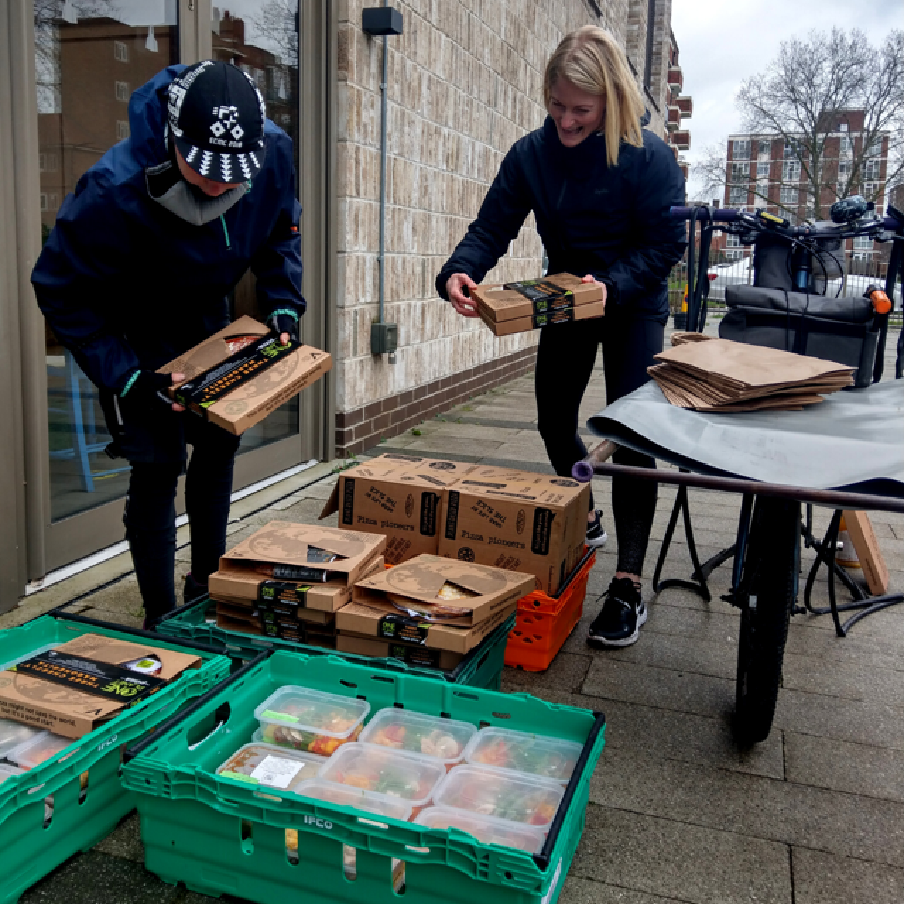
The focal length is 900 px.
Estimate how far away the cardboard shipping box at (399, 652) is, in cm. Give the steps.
Edges: (336, 640), (459, 662)
Real span: about 35.0 cm
Apparent span = sqrt((459 - 336)^2 + (662 - 640)^2) = 125 px
Depth = focal length * real span / apparent span = 900 * 35.0 / 125 = 252.0 cm
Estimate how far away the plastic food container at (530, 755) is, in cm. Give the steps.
Edges: (470, 741), (575, 764)
Real span: about 25.5 cm
Apparent span = sqrt((575 - 470)^2 + (764 - 741)^2) = 107 px
Depth = focal length * real span / apparent span = 900 * 25.5 / 107 = 214.5 cm
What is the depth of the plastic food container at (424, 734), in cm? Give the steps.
Edges: (369, 720), (465, 749)
Real span: about 24.3 cm
Apparent span = sqrt((465 - 369)^2 + (749 - 720)^2) = 100 px
Depth = focal length * real span / apparent span = 900 * 24.3 / 100 = 218.7 cm
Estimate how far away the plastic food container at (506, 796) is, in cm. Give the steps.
Edges: (441, 782), (558, 806)
Real span: about 26.2 cm
Apparent span = sqrt((558 - 441)^2 + (806 - 782)^2) = 119 px
Depth = focal length * real span / apparent span = 900 * 26.2 / 119 = 198.2 cm
